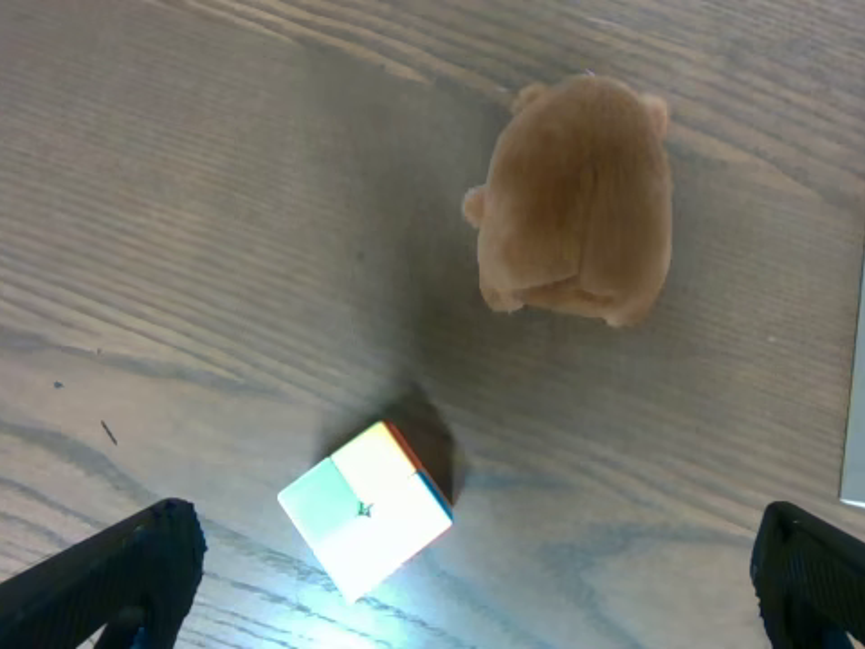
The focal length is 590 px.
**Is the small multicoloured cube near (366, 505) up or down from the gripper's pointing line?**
Down

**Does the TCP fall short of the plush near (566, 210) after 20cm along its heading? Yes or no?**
No

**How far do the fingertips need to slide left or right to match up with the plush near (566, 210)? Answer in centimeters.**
Right by 3.8cm

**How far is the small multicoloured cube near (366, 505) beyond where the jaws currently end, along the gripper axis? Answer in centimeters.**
About 10.0cm

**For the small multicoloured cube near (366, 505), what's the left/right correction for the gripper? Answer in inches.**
Left by 1.5in

